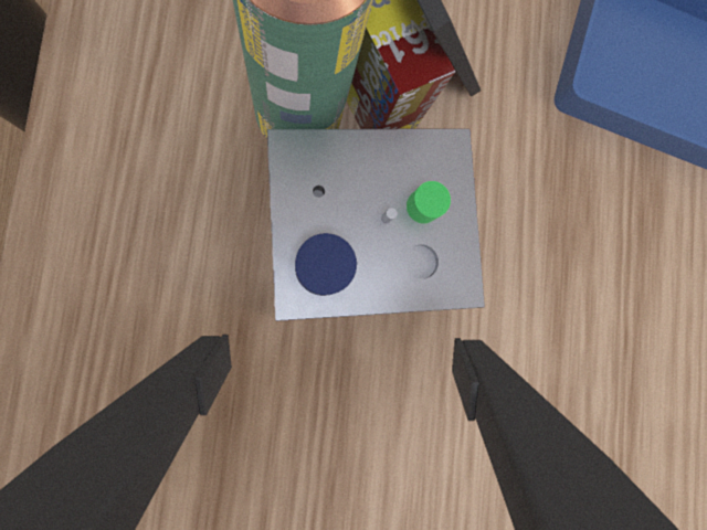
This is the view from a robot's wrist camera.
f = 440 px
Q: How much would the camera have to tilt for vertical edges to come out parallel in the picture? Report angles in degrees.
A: Approximately 81°
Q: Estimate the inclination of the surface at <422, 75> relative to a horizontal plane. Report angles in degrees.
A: Approximately 0°
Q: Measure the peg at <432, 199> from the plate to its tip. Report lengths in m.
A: Approximately 0.016 m
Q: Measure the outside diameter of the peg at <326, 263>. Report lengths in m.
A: Approximately 0.028 m
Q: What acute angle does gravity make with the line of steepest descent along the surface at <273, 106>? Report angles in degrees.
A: Approximately 0°
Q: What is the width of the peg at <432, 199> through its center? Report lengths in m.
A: Approximately 0.018 m
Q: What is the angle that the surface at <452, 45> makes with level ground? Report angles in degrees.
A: Approximately 90°
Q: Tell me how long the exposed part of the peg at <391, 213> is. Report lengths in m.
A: Approximately 0.013 m
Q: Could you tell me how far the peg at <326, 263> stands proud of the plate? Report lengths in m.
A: Approximately 0.020 m
